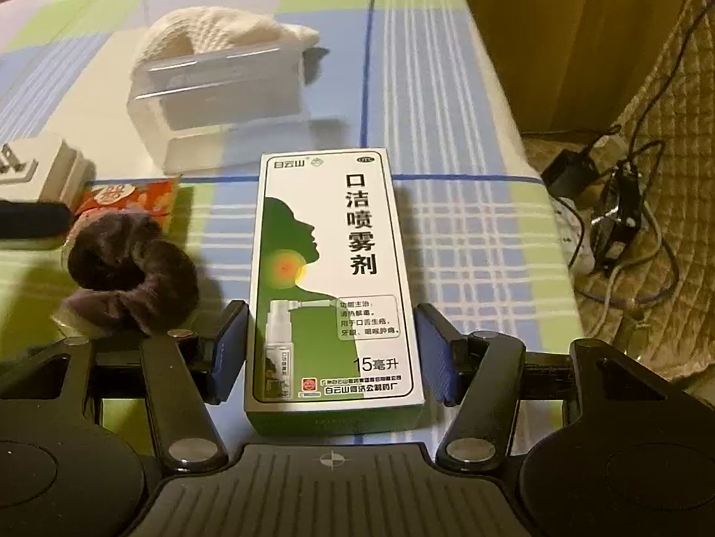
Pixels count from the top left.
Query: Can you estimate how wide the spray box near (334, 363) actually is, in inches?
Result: 1.9
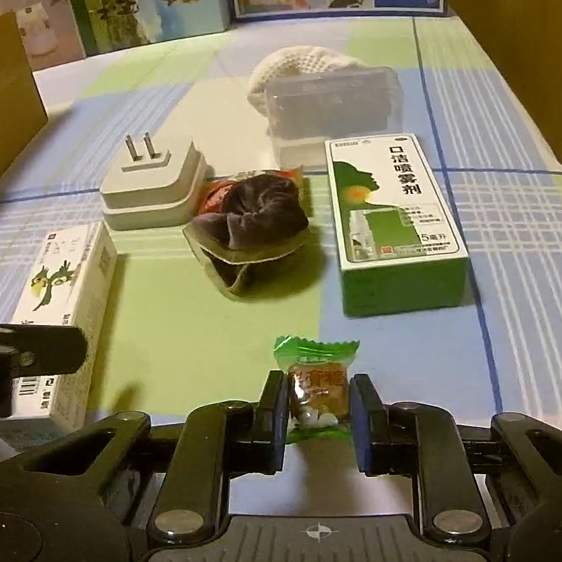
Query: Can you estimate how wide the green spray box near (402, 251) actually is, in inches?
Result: 2.2
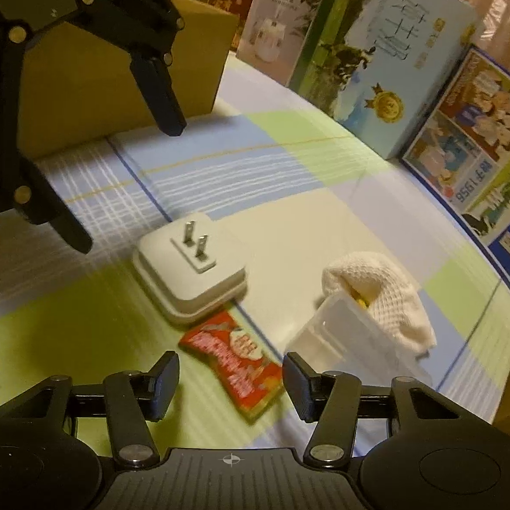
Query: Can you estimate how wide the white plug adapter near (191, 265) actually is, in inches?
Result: 2.5
